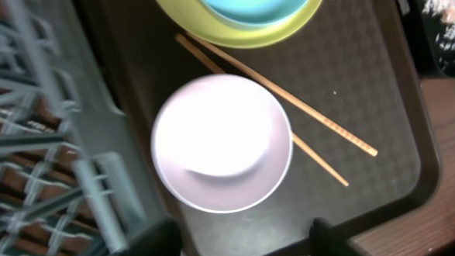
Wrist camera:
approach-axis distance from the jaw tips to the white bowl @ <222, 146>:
6.4 in
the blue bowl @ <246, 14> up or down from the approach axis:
Up
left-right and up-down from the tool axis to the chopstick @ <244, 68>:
0.0 in to the right, 0.9 in up
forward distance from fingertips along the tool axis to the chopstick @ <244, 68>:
7.7 in
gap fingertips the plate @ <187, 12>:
9.0 in
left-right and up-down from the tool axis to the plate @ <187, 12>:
2.2 in to the left, 3.0 in up
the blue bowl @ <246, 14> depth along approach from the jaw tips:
8.5 in
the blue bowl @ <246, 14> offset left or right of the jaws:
0.1 in to the right
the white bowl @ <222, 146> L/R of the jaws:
Left
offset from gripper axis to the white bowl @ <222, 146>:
0.9 in to the left, 1.9 in down
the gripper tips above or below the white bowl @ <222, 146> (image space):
Below
